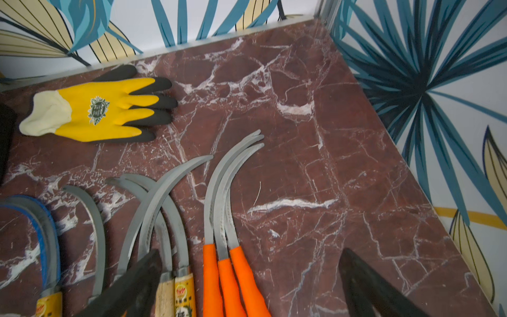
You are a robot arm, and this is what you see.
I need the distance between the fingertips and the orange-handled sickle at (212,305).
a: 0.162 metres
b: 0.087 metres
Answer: a: 0.162 metres
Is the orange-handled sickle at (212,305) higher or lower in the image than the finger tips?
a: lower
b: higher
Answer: a: lower
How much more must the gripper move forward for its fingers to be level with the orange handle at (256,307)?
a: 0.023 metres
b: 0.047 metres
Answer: b: 0.047 metres
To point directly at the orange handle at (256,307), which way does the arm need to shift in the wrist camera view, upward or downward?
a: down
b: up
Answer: a: down
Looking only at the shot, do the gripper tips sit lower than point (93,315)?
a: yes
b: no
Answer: b: no
